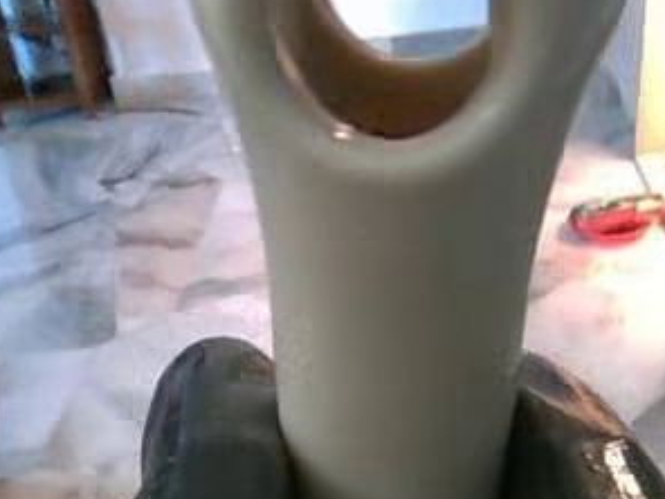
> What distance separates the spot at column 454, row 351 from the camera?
It's about 67 millimeters away.
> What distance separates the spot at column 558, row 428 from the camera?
It's about 76 millimeters away.
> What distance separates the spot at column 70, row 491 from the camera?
It's about 1220 millimeters away.
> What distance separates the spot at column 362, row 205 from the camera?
It's about 63 millimeters away.
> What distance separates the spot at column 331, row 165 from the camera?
It's about 63 millimeters away.
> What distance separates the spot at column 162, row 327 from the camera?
It's about 1565 millimeters away.
